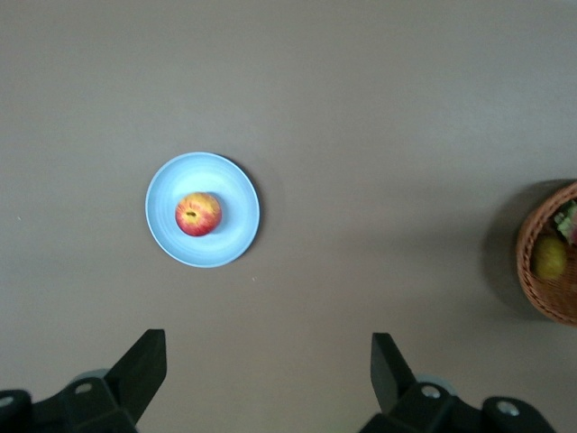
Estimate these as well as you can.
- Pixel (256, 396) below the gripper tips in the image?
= yes
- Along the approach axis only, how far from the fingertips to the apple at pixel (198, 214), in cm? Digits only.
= 40.0
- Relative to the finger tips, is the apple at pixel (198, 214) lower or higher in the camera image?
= higher
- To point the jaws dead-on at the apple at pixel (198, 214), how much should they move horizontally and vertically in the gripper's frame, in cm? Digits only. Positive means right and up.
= [-13.9, 3.7]
